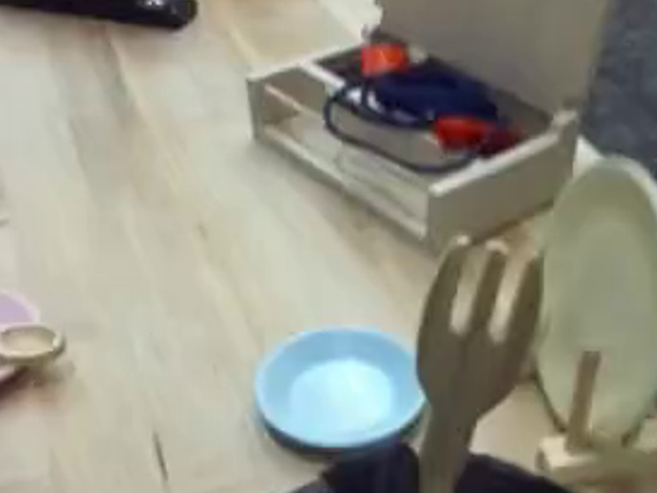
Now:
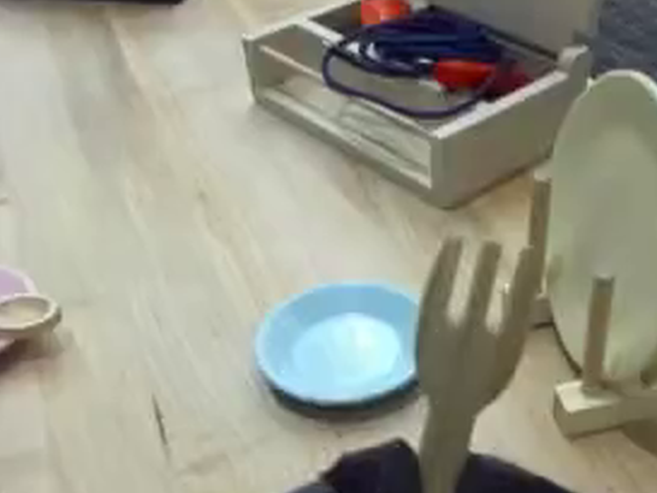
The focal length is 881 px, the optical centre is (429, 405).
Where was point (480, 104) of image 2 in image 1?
[476, 161]
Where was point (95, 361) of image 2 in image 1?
[96, 392]
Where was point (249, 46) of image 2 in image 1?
[253, 86]
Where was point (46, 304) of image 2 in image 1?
[51, 334]
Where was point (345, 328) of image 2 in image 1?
[340, 372]
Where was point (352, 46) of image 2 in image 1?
[354, 94]
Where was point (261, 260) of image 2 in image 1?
[259, 298]
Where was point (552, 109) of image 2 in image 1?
[543, 166]
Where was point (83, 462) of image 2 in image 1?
[85, 492]
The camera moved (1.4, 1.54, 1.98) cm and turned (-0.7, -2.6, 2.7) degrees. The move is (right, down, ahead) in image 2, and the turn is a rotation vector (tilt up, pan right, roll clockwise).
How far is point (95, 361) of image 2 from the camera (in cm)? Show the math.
In image 1: (96, 392)
Lens distortion: small
Without the rotation = (96, 392) rotated by (0.7, 2.6, -2.7) degrees = (140, 396)
Shift in x = 140 - 95 = 45 px
Pixels from centre = 140 - 429 = -289 px
Depth = (focal length * move right - pixels from centre * move ahead) / shift = (881 * 1.4 - (-289) * 1.98) / 45 = (1233.4 - (-572.22)) / 45 = 1805.62 / 45 = 40.1 cm
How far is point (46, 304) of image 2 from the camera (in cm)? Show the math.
In image 1: (51, 334)
Lens distortion: small
Without the rotation = (51, 334) rotated by (0.7, 2.6, -2.7) degrees = (94, 341)
Shift in x = 94 - 46 = 48 px
Pixels from centre = 94 - 429 = -335 px
Depth = (focal length * move right - pixels from centre * move ahead) / shift = (881 * 1.4 - (-335) * 1.98) / 48 = (1233.4 - (-663.3)) / 48 = 1896.7 / 48 = 39.5 cm
